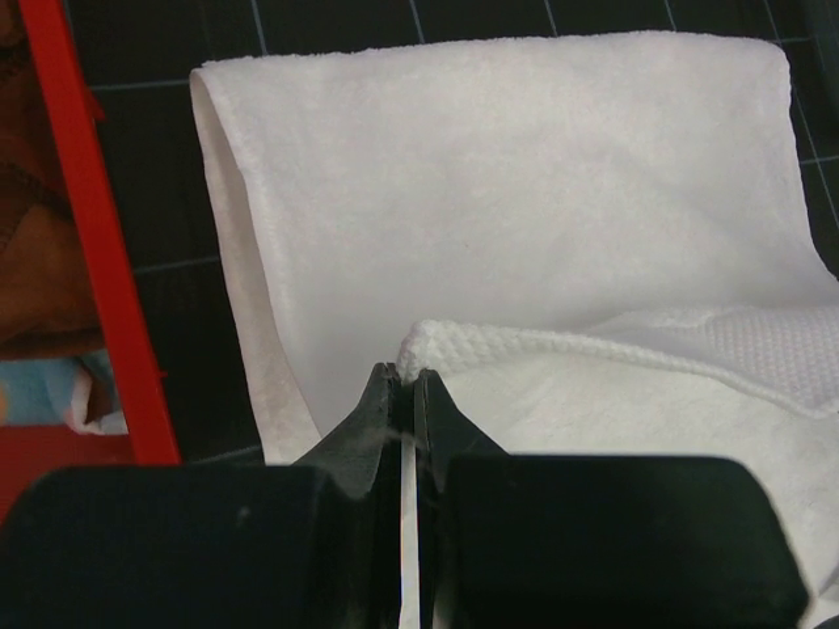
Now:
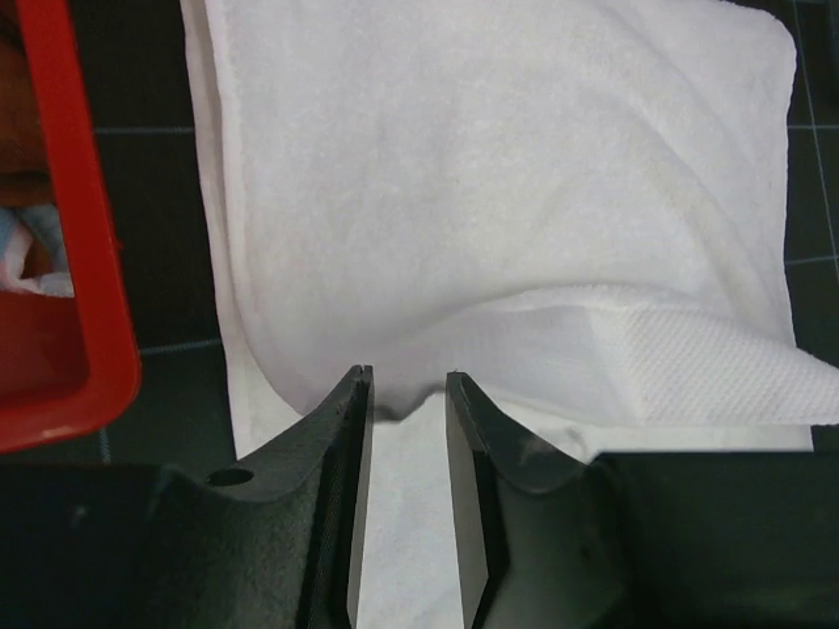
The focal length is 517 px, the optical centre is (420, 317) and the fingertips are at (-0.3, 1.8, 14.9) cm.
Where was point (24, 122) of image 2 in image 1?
[80, 287]
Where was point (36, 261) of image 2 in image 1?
[96, 402]
